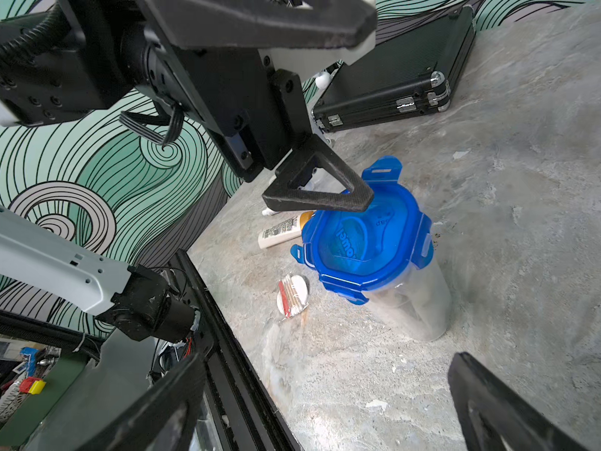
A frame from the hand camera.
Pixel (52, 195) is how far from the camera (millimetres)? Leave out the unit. 595
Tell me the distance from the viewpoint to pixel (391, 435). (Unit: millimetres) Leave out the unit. 229
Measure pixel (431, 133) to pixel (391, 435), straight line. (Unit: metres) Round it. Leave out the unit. 0.40
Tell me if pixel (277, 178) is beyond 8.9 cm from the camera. yes
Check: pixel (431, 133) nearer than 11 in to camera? no
